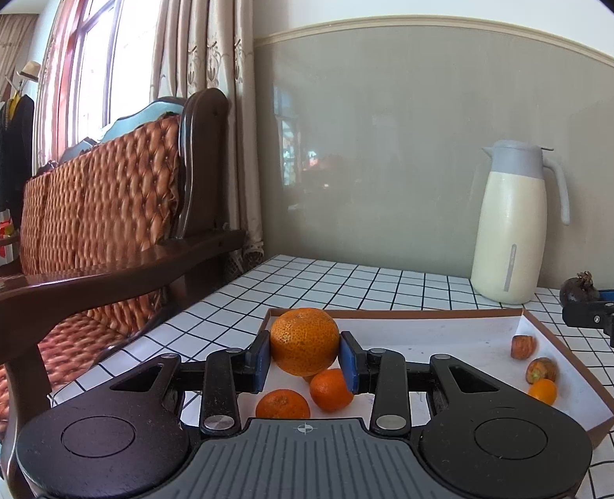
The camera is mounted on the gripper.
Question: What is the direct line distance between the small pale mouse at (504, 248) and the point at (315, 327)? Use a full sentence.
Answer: I can't answer that: there isn't a small pale mouse in the photo.

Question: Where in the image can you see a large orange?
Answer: (304, 342)

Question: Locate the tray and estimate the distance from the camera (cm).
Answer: (423, 323), 31.4 cm

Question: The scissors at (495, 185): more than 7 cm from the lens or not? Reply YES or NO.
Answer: I can't find the scissors in this picture.

